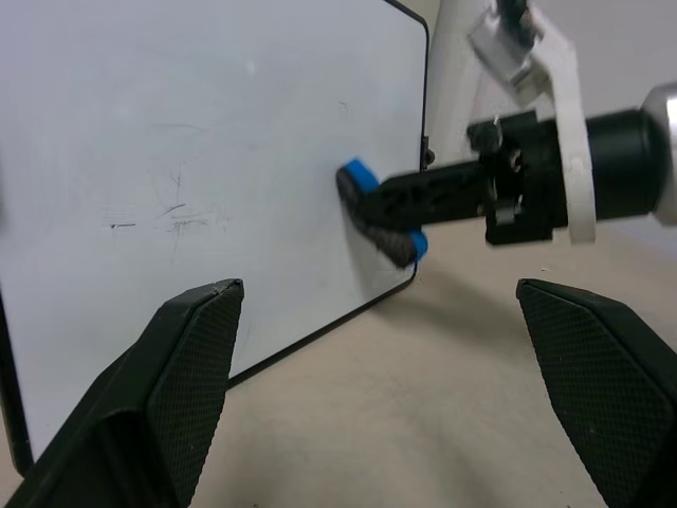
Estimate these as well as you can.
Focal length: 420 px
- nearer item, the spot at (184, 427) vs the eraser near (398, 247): The spot at (184, 427)
